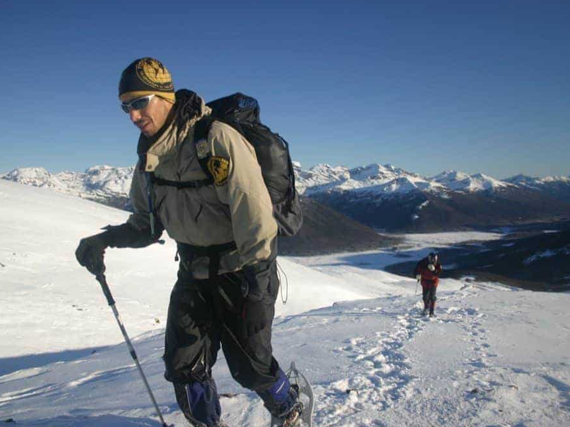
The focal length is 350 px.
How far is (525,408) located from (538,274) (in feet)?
314

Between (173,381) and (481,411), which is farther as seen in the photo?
(481,411)

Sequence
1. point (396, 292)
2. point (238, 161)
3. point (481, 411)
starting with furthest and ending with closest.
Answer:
point (396, 292) > point (481, 411) > point (238, 161)

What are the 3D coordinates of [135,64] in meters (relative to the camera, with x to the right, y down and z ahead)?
(-1.07, -1.06, 2.47)

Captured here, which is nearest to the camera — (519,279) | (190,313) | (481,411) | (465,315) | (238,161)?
(238,161)

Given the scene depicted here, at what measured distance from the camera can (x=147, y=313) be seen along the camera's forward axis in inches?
504

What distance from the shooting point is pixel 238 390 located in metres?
4.01

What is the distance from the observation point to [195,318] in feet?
8.67

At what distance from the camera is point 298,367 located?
501 cm

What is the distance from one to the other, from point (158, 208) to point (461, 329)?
25.1 ft

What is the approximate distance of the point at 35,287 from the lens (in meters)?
12.2

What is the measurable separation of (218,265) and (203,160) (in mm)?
756

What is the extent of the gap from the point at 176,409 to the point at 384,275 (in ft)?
188

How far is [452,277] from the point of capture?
6782cm

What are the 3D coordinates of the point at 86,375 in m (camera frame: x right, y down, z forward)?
(-3.48, 2.83, 6.05)

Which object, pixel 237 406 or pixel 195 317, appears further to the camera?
pixel 237 406

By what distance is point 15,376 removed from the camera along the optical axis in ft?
21.7

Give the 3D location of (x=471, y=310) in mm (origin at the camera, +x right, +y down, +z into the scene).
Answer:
(6016, 3124, 11651)

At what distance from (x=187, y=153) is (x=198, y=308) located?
1.16 meters

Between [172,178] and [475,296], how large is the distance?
17.0m

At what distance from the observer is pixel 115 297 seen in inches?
512

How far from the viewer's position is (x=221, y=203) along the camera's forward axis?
2424 millimetres

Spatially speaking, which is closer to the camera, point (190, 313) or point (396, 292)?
point (190, 313)
